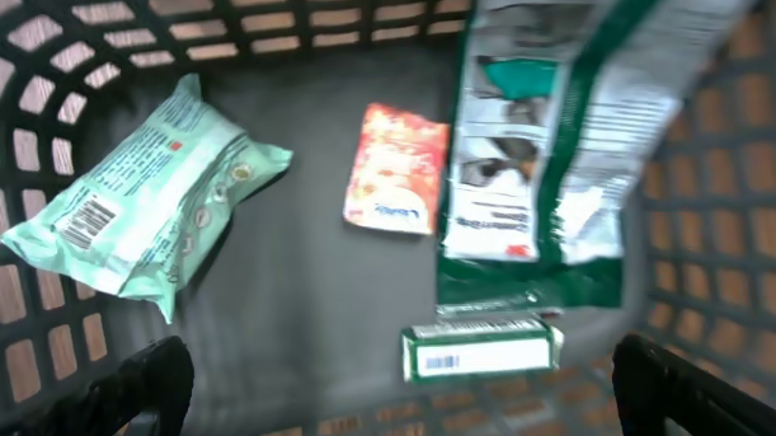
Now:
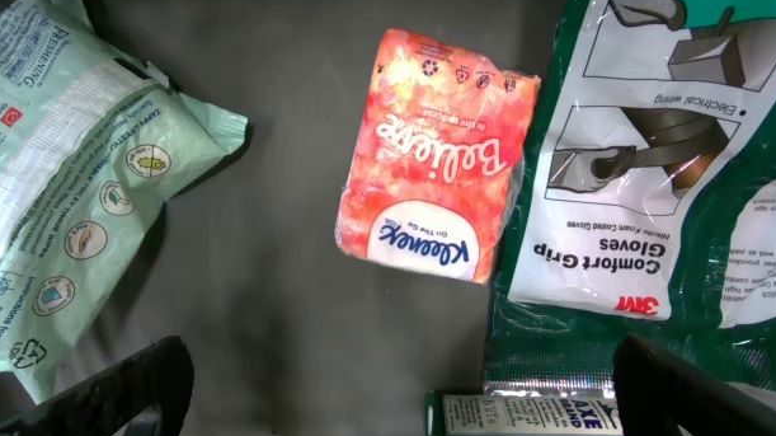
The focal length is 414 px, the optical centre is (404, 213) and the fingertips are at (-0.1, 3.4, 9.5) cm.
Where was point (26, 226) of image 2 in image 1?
[185, 199]
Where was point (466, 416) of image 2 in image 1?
[428, 330]
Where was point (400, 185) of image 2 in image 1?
[381, 179]
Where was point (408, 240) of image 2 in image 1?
[387, 210]
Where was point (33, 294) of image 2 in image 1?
[180, 240]
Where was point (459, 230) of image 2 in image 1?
[415, 202]
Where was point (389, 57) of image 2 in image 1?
[372, 116]
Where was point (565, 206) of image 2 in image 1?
[470, 193]
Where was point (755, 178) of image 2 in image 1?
[557, 173]
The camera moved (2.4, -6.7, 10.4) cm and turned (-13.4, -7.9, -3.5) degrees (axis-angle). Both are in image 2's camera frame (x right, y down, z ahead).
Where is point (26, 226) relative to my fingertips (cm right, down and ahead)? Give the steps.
Same point in image 1: (185, 199)
Lens distortion: small
Corrected for the turn = (185, 199) rotated by (13.4, 7.9, 3.5) degrees = (251, 92)
Shift in x = 251 − 26 = 225 px
Pixels from centre = 251 − 404 = -153 px
Depth = (focal length × move right − pixels from centre × move ahead) ÷ shift = (414 × 2.4 − (-153) × 10.4) ÷ 225 = (993.6 − (-1591.2)) ÷ 225 = 2584.8 ÷ 225 = 11.5 cm
Right of the camera ≈ -10.7 cm
Down from the camera ≈ 0.4 cm
From the fingertips = (right, down, depth) − fingertips = (-10.7, 0.4, 11.5) − (-0.1, 3.4, 9.5) = (-10.6, -3.0, 2.0) cm
Between the fingers? no
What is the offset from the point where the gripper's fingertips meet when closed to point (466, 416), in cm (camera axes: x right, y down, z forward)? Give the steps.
Same point in image 1: (428, 330)
Lens distortion: small
Corrected for the turn = (428, 330) rotated by (13.4, 7.9, 3.5) degrees = (480, 234)
Shift in y = 234 − 416 = -182 px
Pixels from centre = 234 − 213 = 21 px
Depth = (focal length × move down − pixels from centre × move ahead) ÷ shift = (414 × (-6.7) − 21 × 10.4) ÷ (-182) = (-2773.8 − 218.4) ÷ (-182) = -2992.2 ÷ (-182) = 16.4 cm
Right of the camera = (x − centre x) × depth ÷ focal length = (466 − 404) × 16.4 ÷ 414 = 2.5 cm
Down from the camera = (y − centre y) × depth ÷ focal length = (416 − 213) × 16.4 ÷ 414 = 8.0 cm
From the fingertips = (right, down, depth) − fingertips = (2.5, 8.0, 16.4) − (-0.1, 3.4, 9.5) = (2.6, 4.6, 6.9) cm
Between the fingers? no
